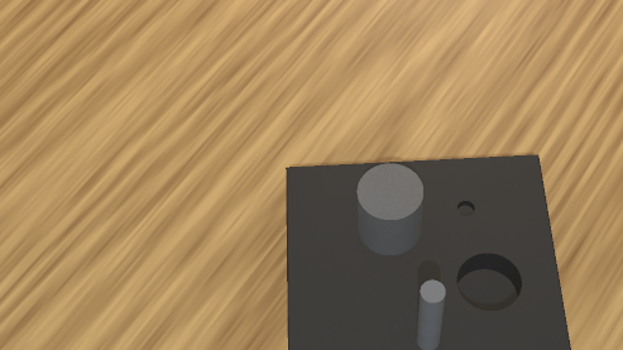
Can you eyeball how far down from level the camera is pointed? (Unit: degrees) 57°
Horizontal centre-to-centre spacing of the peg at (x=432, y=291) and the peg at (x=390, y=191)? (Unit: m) 0.040 m
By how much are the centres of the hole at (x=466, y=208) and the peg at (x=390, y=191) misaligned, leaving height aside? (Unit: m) 0.026 m
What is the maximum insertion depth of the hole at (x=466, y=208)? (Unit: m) 0.003 m
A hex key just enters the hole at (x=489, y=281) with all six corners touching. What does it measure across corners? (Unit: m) 0.020 m
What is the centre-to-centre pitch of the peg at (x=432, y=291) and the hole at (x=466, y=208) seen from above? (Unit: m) 0.048 m
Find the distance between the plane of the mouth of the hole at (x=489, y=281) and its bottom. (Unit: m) 0.011 m
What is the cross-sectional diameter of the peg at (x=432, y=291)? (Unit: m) 0.007 m
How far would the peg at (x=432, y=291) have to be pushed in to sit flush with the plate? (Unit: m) 0.034 m
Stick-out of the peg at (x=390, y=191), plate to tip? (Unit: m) 0.022 m
